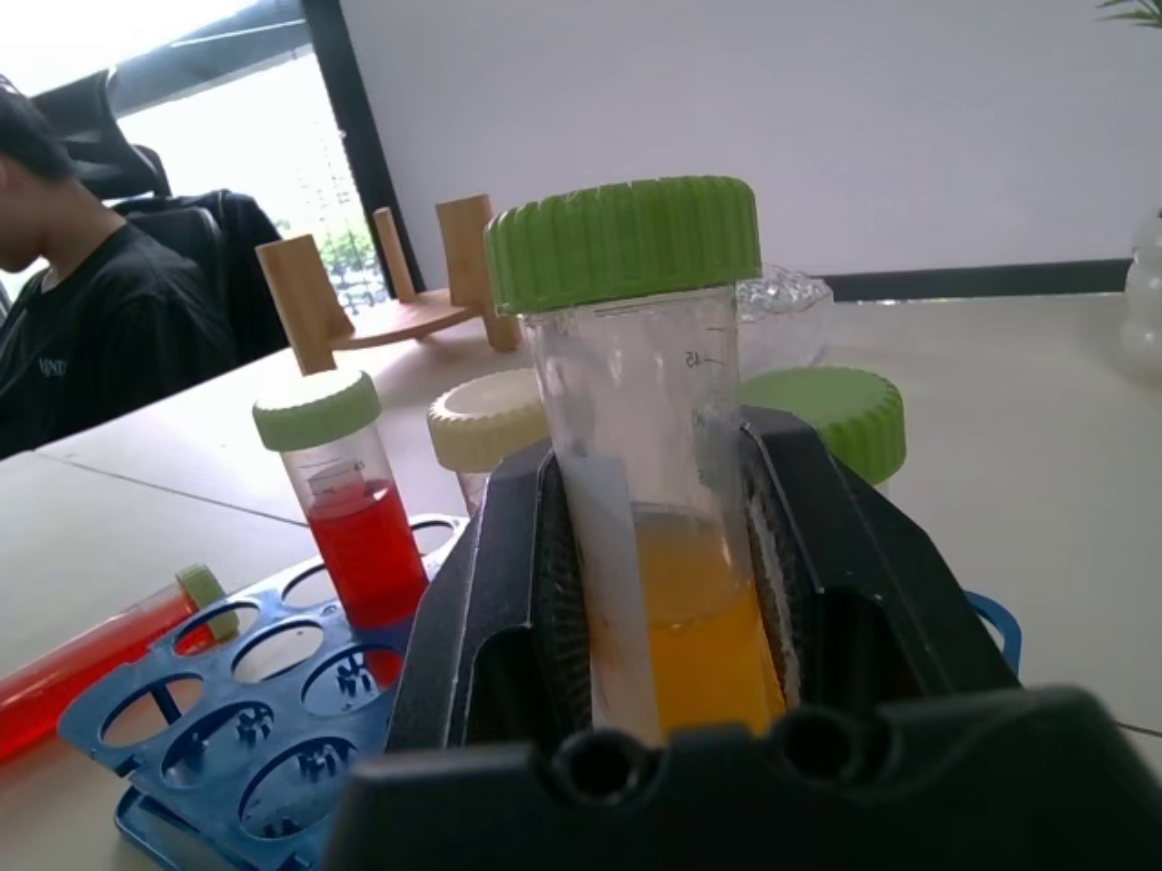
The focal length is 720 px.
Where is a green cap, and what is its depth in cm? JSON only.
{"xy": [630, 240], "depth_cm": 7.4}
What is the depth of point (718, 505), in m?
0.086
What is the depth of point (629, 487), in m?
0.084
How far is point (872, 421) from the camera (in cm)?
10.5
